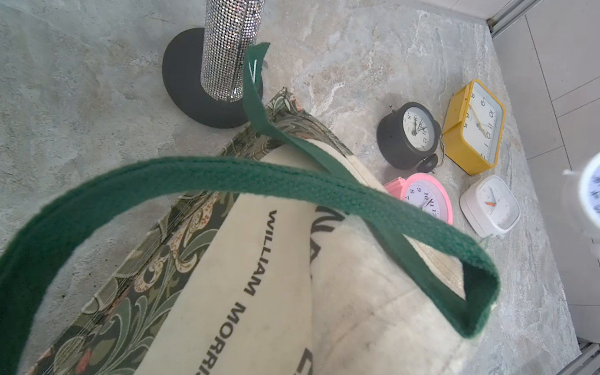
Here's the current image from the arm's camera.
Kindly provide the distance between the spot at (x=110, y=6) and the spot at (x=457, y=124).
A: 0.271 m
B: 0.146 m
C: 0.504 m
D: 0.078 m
C: 0.504 m

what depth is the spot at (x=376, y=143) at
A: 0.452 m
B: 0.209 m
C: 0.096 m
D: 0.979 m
A: 0.452 m

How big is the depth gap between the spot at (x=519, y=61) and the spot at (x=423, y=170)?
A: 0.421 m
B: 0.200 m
B: 0.200 m

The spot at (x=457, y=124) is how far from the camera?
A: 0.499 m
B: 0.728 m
A: 0.499 m

